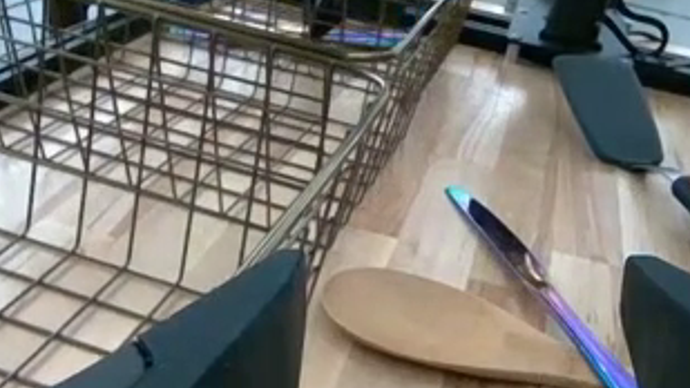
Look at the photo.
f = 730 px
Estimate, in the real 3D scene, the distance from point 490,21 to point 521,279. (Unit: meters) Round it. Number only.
0.46

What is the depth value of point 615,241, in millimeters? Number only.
450

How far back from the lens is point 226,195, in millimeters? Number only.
444

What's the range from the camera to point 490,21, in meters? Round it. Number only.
0.78

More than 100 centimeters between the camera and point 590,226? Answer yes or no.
no

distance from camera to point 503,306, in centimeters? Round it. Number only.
38

